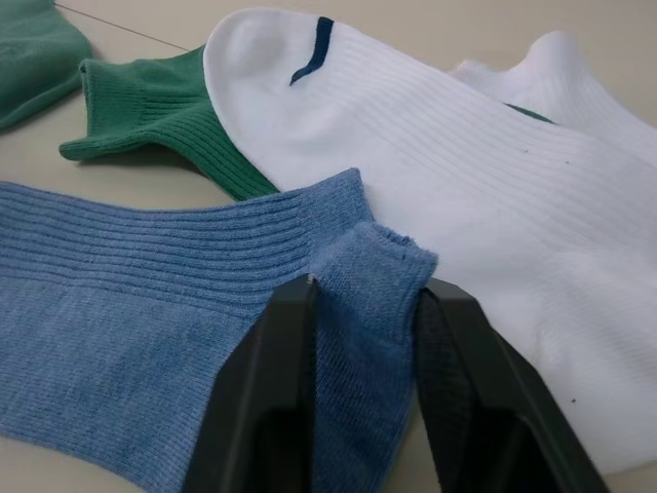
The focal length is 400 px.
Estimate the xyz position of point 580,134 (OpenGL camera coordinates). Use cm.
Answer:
(8.3, 3.6, -13.1)

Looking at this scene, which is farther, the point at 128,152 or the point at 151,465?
the point at 128,152

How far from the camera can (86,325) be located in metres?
0.110

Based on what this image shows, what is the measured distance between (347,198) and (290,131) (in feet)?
0.142

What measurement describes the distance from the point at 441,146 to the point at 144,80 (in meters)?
0.131

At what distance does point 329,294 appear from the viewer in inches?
3.75

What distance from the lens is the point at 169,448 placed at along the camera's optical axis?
0.089 metres

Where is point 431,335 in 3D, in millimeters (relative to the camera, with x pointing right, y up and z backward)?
(21, -19, -80)

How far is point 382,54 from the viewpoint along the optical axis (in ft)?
0.575

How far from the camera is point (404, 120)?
147 mm

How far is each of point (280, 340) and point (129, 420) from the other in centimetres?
5.2

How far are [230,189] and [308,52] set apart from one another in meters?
0.087

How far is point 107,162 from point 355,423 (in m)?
0.137

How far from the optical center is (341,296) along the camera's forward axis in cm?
9.4

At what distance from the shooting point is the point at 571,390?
90 millimetres

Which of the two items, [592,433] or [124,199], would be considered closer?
[592,433]

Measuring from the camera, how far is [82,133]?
6.91 inches

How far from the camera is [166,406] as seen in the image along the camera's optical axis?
9.5 cm

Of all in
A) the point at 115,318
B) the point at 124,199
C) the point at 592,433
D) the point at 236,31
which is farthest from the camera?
the point at 236,31

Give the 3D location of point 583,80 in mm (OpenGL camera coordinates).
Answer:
(102, 65, -158)

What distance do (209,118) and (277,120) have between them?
1.02 inches

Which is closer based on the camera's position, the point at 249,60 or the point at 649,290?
the point at 649,290

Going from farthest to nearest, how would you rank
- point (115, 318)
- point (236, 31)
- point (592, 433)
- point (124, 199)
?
point (236, 31) > point (124, 199) > point (115, 318) > point (592, 433)
